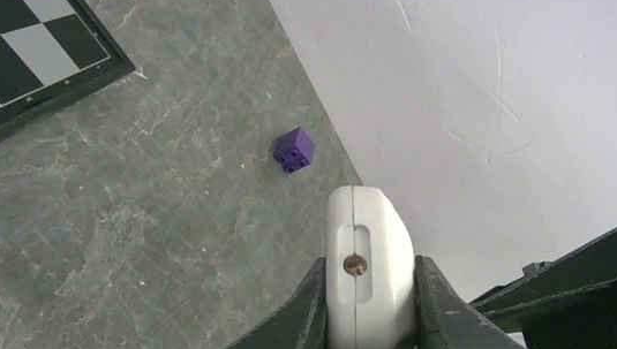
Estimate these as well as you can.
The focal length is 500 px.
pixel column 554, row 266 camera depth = 18.0 cm
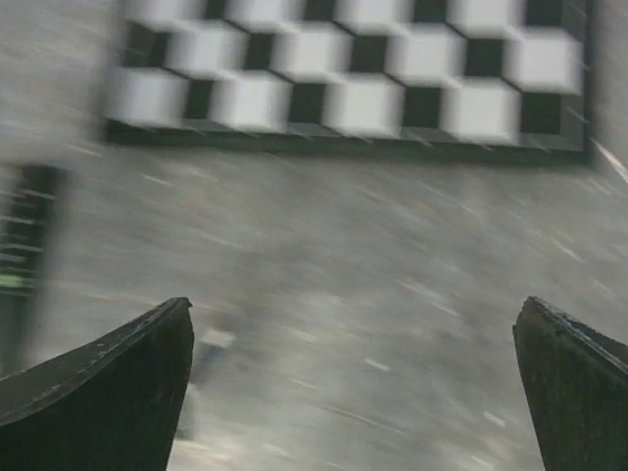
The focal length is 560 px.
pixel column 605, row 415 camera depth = 9.1 cm
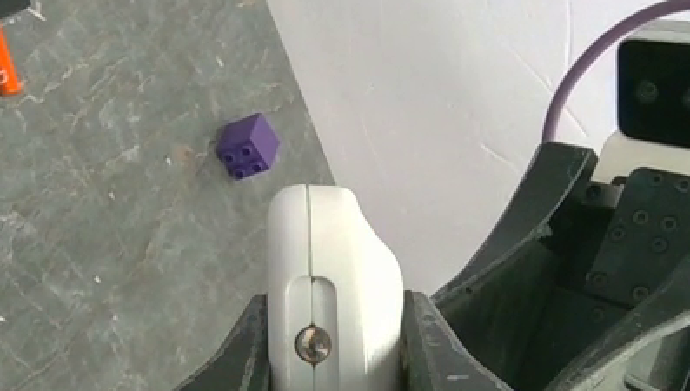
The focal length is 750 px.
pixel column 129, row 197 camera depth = 47.0 cm
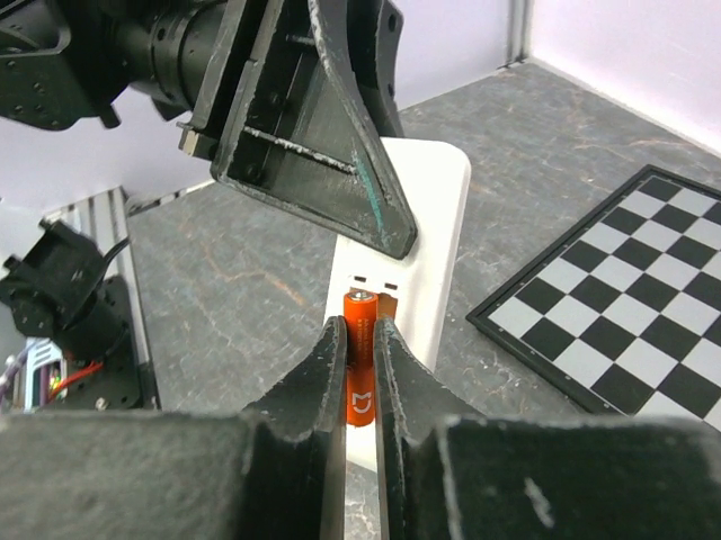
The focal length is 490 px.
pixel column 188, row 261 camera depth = 60.6 cm
